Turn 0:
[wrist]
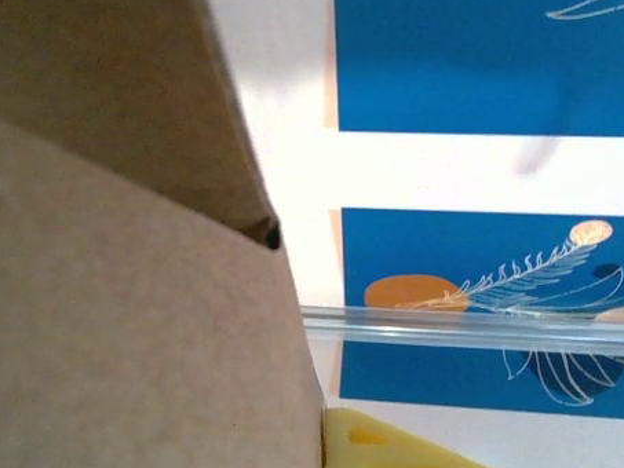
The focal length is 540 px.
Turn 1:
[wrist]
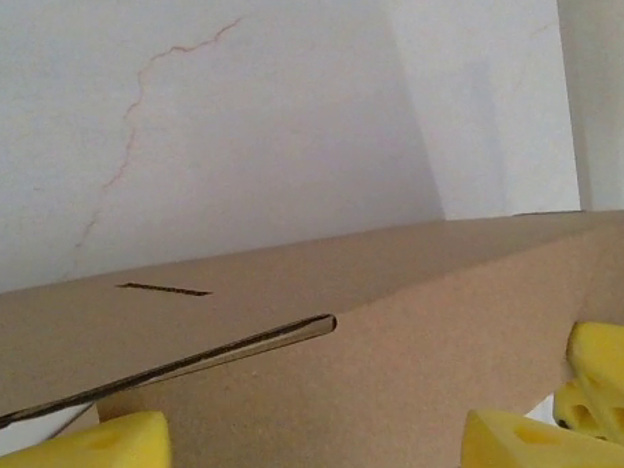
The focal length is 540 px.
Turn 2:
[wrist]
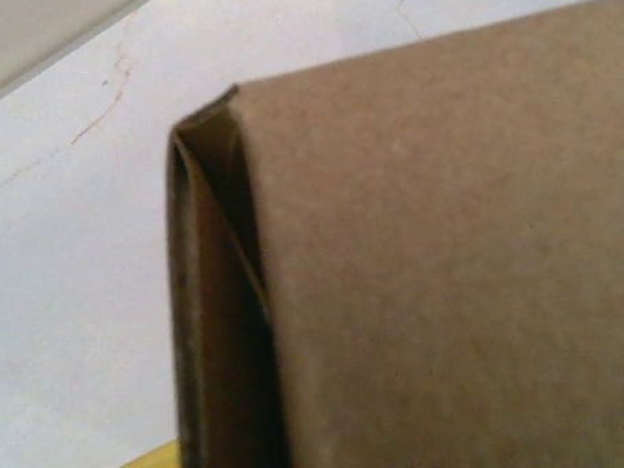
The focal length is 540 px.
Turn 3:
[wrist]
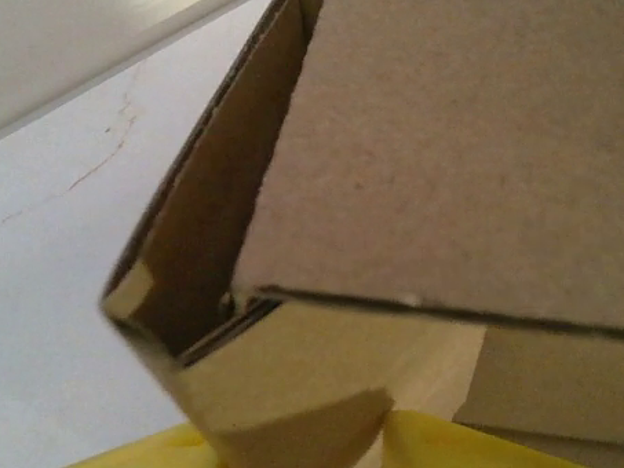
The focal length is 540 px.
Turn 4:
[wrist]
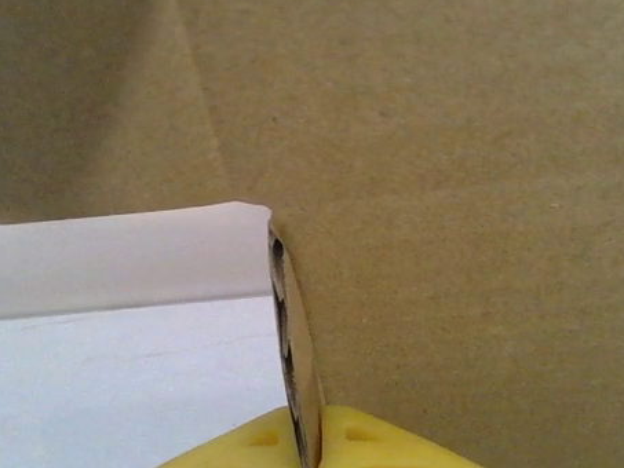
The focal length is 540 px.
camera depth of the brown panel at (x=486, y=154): 8 cm.
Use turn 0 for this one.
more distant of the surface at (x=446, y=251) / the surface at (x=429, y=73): The surface at (x=446, y=251).
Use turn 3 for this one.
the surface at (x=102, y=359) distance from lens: 21 cm.
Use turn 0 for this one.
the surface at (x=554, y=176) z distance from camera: 60 cm.
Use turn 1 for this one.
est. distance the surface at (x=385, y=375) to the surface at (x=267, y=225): 18 cm.
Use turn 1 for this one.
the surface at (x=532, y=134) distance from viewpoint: 51 cm.
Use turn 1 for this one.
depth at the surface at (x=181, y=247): 27 cm.
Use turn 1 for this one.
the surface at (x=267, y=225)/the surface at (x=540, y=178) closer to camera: The surface at (x=267, y=225).
